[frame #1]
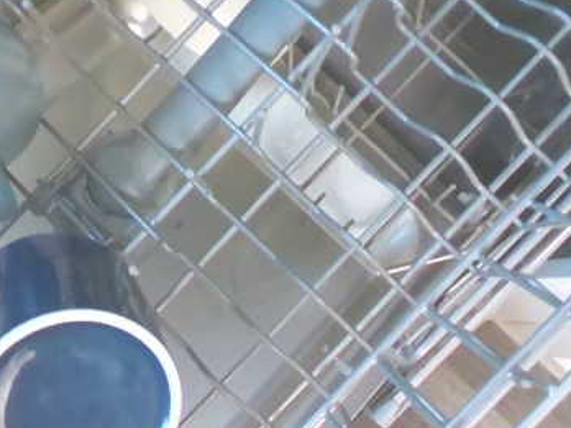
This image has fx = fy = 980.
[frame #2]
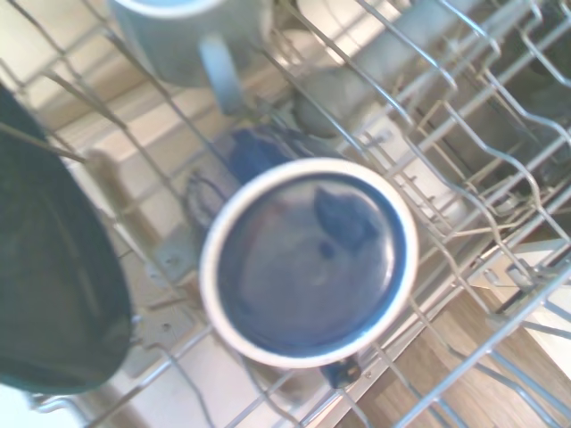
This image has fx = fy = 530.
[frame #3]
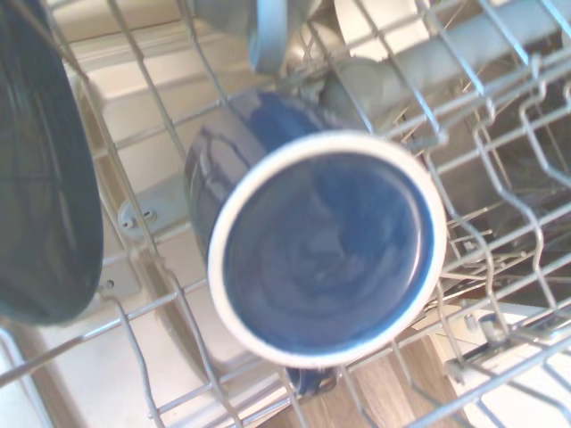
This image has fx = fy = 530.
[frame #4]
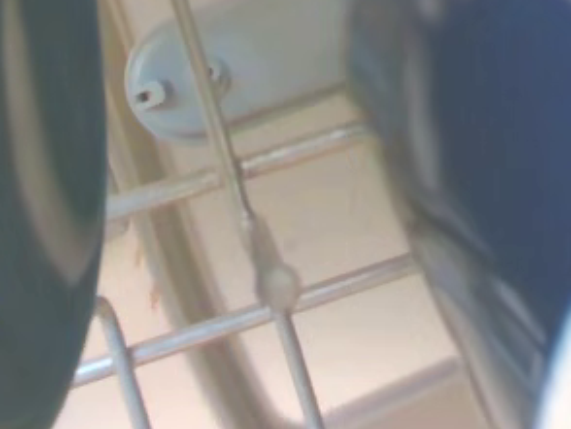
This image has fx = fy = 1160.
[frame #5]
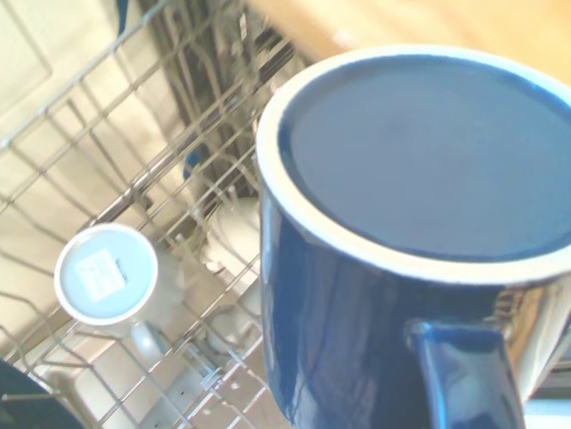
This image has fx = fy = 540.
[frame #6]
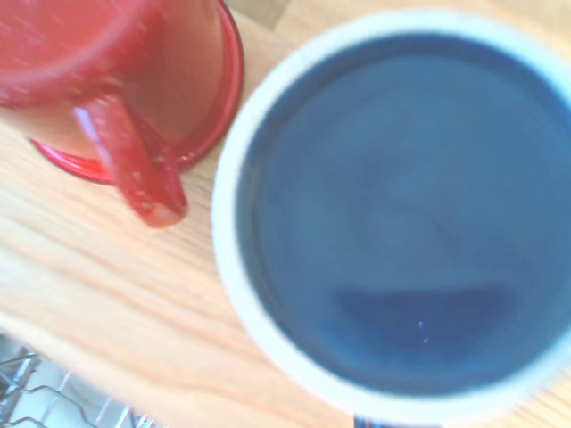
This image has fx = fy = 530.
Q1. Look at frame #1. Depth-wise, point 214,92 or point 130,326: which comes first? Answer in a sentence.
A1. Point 130,326 is closer.

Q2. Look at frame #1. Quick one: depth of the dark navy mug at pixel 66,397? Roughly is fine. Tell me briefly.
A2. Looks like 38 cm.

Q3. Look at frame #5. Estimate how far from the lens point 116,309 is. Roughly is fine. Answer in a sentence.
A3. It's about 42 cm away.

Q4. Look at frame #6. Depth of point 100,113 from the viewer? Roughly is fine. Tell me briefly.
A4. Maybe 14 cm.

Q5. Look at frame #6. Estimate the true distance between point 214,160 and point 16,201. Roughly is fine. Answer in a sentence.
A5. It's about 8 cm.

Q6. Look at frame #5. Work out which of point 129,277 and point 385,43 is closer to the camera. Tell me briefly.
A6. Point 385,43, I think.

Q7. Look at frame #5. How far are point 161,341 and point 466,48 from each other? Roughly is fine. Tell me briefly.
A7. Approximately 34 cm.

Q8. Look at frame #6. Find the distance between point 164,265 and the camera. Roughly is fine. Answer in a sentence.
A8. It's about 20 cm away.

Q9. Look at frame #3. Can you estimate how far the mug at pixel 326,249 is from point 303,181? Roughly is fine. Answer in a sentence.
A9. I'd say 3 cm.

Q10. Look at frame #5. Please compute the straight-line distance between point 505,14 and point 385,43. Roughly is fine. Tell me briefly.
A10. Around 6 cm.

